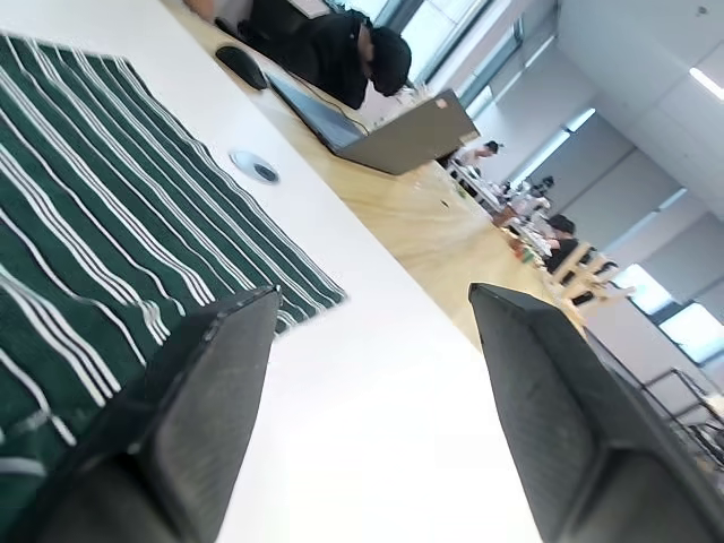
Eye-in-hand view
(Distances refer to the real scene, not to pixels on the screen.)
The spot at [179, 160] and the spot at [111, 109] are 64 millimeters apart.
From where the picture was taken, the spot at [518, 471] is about 76 millimeters away.
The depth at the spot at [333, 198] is 484 millimeters.
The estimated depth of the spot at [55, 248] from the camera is 172 millimeters.
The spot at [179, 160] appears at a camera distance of 298 millimeters.
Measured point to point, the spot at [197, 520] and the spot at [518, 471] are 67 millimeters apart.
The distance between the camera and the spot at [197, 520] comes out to 66 millimeters.
